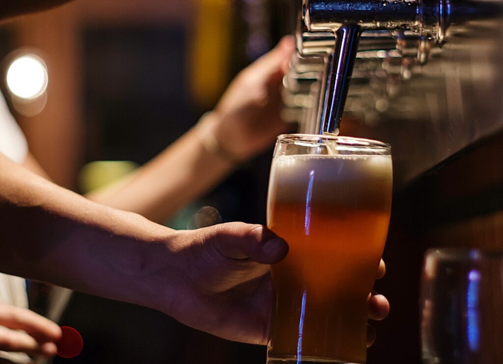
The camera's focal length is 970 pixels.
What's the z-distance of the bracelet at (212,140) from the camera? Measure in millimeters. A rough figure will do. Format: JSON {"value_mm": 1113}
